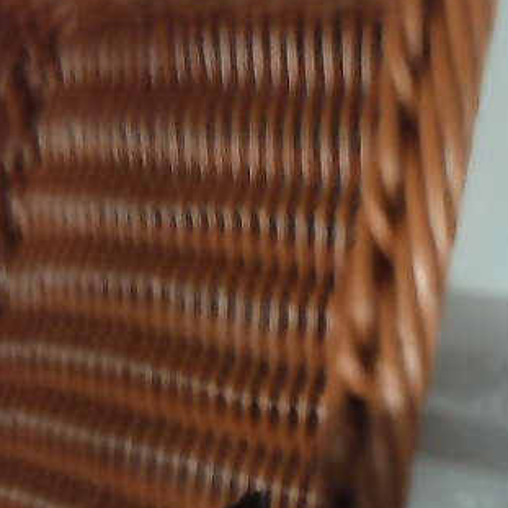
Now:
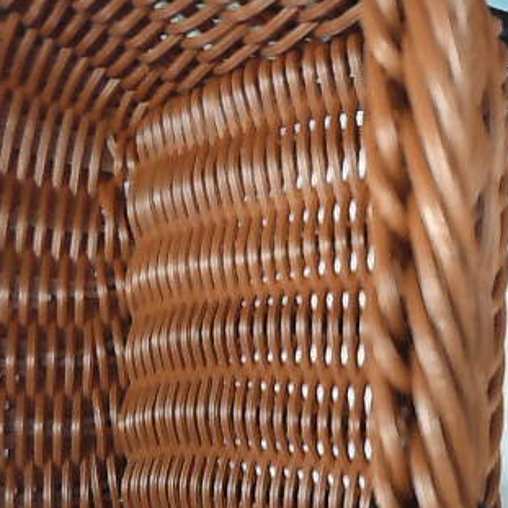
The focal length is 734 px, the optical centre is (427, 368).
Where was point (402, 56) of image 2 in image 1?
moved
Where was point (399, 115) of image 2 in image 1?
moved
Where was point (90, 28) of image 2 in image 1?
out of view
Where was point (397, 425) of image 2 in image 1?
moved
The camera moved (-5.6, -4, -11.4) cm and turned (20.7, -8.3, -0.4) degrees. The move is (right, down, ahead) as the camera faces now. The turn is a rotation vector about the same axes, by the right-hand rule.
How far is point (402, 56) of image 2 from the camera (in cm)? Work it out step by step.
Match in image 1: it moved, so can't triangulate
Depth by eye ~ 10.4 cm
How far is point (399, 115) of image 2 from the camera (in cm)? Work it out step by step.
Match in image 1: it moved, so can't triangulate
Depth by eye ~ 10.4 cm
